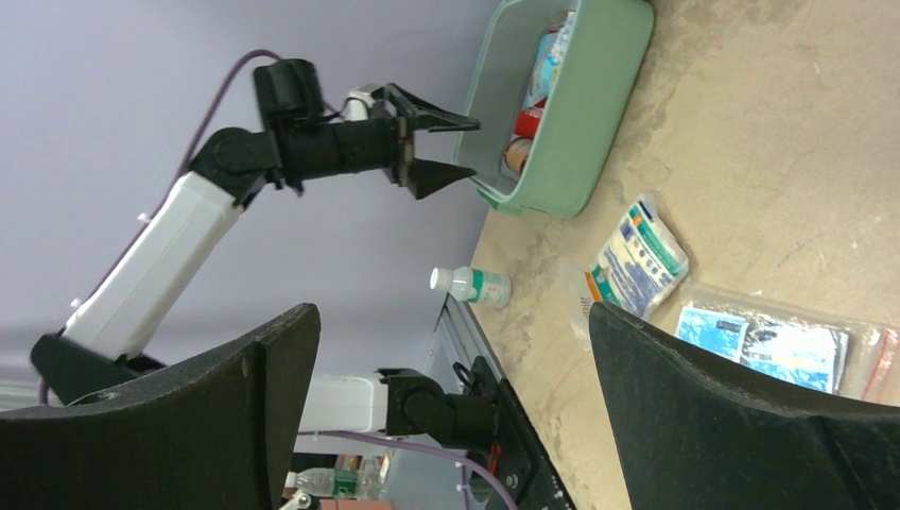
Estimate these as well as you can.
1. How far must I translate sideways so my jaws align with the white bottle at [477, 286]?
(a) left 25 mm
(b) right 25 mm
b
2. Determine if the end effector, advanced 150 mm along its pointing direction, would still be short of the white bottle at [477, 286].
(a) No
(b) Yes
b
